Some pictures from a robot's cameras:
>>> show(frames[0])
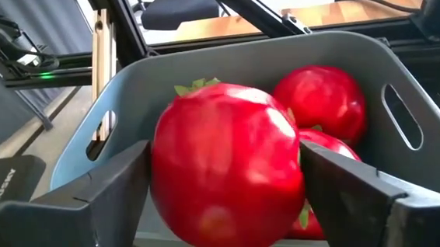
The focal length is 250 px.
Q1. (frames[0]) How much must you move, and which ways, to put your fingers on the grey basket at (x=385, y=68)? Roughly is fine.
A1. right 10 centimeters, up 3 centimeters, forward 5 centimeters

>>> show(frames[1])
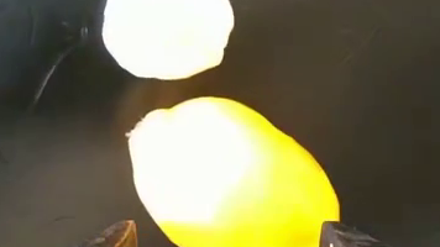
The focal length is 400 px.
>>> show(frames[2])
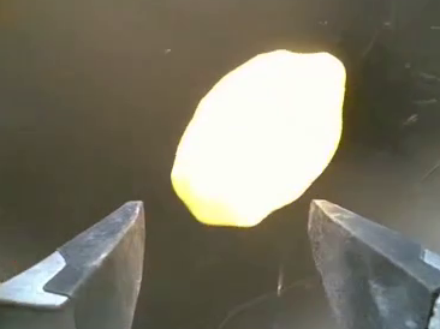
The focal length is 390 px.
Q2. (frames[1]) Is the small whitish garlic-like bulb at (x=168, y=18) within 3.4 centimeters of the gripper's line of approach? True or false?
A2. false

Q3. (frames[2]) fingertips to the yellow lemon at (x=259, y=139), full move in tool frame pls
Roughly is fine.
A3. right 1 centimeter, up 1 centimeter, forward 3 centimeters

